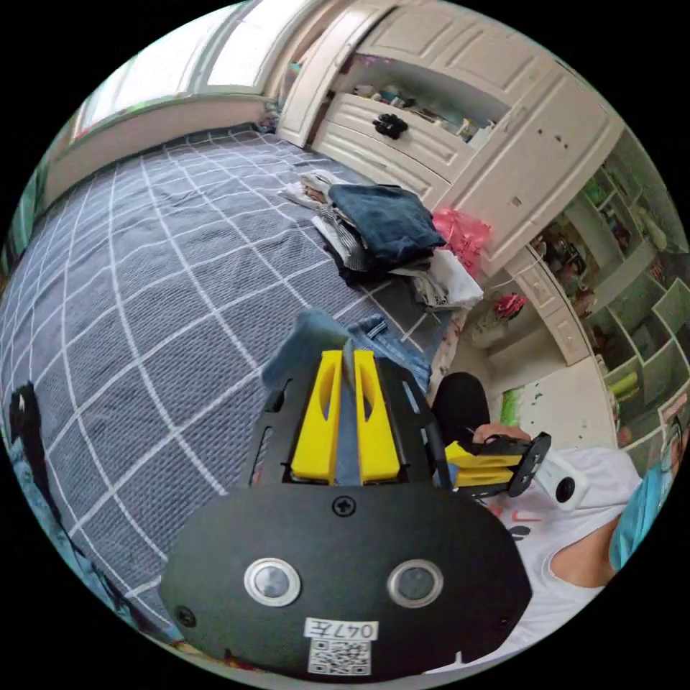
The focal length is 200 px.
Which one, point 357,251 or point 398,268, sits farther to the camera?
point 398,268

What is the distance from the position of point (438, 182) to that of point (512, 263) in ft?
1.843

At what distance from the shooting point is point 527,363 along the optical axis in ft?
4.137

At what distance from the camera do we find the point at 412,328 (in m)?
0.568

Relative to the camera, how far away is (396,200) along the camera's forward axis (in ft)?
1.717

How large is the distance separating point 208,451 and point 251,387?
0.415 ft

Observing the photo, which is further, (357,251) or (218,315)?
(357,251)

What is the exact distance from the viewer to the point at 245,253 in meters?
0.443

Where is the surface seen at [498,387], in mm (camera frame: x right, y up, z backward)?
(1270, -306, -1427)

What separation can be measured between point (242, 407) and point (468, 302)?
0.721 m

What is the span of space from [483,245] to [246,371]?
3.318 feet

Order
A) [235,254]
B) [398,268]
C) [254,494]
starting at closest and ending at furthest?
[254,494] → [235,254] → [398,268]

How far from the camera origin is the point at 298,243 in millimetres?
531

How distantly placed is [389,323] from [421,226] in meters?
0.315

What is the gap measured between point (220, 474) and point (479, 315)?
1737 mm

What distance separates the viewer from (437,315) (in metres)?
0.651

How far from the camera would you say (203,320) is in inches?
12.97

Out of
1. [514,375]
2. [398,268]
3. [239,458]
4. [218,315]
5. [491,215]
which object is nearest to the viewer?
[239,458]

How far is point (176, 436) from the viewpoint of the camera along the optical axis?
0.227 meters

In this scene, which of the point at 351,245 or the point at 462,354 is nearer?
the point at 351,245

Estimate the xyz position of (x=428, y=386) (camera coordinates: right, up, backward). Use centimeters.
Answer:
(21.0, -9.3, -50.4)

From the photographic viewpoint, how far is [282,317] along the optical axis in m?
0.413

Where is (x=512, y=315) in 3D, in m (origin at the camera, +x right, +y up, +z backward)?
(0.939, 0.200, -0.924)
